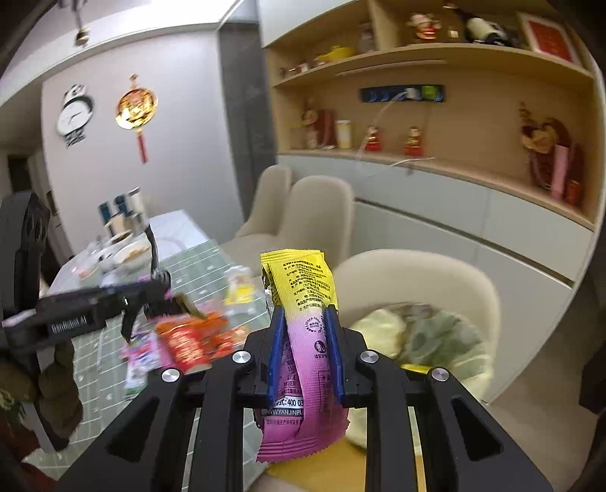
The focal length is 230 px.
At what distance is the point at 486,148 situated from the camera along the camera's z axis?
2.218 ft

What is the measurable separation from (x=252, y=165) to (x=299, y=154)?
2.161ft

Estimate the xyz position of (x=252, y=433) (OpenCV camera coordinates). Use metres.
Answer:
(-0.072, 0.249, 0.249)

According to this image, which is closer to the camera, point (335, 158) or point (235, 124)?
point (335, 158)

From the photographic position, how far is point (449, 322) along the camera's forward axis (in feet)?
1.14

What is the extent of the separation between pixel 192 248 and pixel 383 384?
2.621 ft

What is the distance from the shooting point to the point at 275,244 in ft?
3.99

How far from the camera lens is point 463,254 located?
2.302ft

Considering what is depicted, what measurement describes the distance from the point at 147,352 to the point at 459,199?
3.069 feet

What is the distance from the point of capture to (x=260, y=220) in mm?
1516

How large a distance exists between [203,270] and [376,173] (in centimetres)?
74.9

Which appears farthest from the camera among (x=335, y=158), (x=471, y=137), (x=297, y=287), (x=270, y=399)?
(x=335, y=158)

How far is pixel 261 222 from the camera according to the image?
4.974ft

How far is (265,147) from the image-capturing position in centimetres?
154.5

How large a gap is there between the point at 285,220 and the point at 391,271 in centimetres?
79.6

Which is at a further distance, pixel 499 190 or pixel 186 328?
pixel 499 190

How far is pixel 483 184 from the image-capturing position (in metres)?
0.55

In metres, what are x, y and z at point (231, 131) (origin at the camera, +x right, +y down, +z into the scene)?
(-0.658, -1.122, 1.860)

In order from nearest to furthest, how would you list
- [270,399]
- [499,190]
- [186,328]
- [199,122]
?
[270,399] < [186,328] < [499,190] < [199,122]

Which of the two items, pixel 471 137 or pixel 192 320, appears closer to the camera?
pixel 192 320

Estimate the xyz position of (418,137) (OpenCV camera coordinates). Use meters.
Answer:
(0.526, -0.538, 0.886)

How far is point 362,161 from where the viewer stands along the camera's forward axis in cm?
92.7

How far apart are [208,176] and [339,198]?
1603mm
